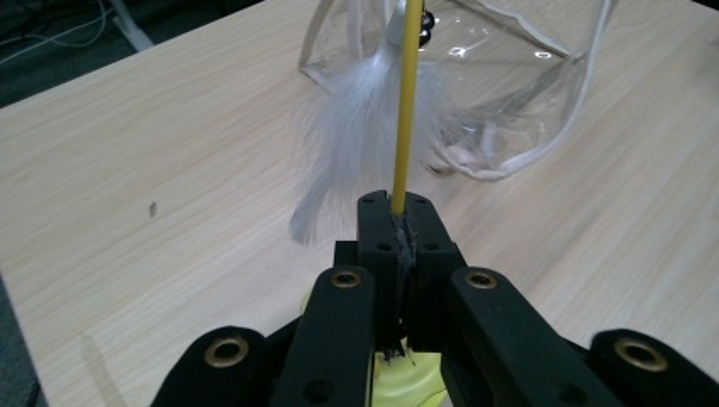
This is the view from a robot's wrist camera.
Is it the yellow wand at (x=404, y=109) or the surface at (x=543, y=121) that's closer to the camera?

yellow wand at (x=404, y=109)

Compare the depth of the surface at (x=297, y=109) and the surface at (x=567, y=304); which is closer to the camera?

surface at (x=567, y=304)

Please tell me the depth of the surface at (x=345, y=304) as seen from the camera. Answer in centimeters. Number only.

6.6

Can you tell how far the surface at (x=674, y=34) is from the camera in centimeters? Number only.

45.7

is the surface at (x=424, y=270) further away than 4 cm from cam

Yep.

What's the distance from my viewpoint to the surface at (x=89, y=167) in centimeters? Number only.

33.4

